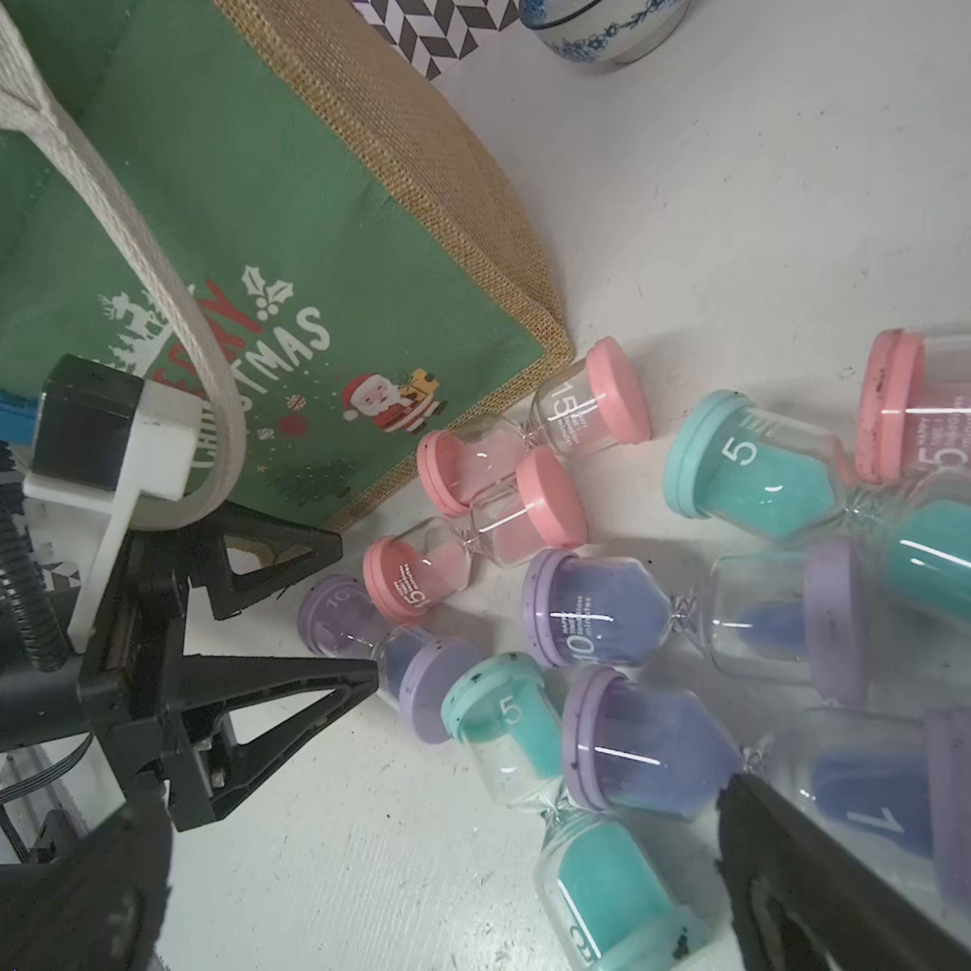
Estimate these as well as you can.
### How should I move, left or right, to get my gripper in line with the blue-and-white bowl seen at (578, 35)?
right

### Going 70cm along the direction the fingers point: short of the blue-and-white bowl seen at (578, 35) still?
no

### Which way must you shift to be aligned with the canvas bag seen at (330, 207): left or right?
left

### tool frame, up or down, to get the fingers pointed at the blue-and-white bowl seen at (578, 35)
up

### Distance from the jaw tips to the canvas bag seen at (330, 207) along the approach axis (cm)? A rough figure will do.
18cm

